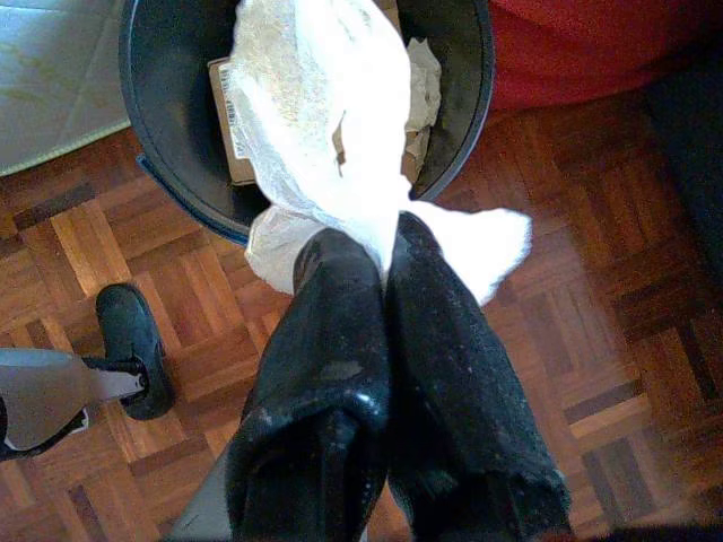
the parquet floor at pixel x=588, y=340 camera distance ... 69 centimetres.
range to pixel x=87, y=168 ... 65 centimetres.
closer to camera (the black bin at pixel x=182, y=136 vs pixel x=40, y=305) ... The black bin at pixel x=182, y=136.
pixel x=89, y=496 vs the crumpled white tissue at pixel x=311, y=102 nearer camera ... The crumpled white tissue at pixel x=311, y=102.
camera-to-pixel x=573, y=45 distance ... 48 centimetres.
